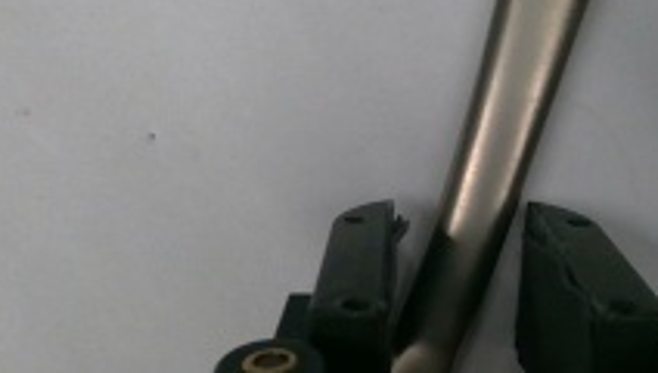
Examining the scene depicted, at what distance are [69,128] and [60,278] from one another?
0.082 feet

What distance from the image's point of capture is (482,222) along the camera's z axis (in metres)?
0.102

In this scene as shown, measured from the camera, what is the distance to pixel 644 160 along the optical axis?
100 millimetres

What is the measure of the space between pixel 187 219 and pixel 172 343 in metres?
0.021

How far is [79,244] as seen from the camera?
11.6cm

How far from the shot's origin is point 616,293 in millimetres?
67

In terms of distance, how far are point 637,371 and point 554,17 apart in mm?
55

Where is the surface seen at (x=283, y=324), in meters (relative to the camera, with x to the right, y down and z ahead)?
(-0.005, 0.017, 0.081)

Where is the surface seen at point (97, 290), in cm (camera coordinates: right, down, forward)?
(-3.8, 1.7, 11.6)

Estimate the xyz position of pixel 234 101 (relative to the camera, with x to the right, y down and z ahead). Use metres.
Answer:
(-0.015, -0.013, 0.110)

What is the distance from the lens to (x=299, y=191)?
10.9 centimetres

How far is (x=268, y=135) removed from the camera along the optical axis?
4.29 inches

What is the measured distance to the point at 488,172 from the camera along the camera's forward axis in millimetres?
101

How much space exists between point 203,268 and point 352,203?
27 mm

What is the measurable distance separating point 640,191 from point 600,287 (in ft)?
0.129

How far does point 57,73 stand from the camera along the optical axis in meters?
0.114

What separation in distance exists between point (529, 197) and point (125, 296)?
68mm

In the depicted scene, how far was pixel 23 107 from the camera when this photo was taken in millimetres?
115
